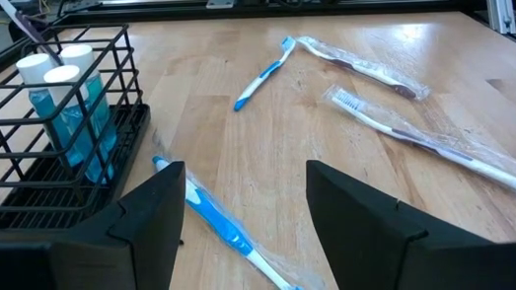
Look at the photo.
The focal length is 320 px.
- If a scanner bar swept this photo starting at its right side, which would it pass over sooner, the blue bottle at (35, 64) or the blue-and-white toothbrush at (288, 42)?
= the blue-and-white toothbrush
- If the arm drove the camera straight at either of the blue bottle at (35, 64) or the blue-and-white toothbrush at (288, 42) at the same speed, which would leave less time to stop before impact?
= the blue bottle
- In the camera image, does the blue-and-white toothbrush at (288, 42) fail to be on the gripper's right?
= no
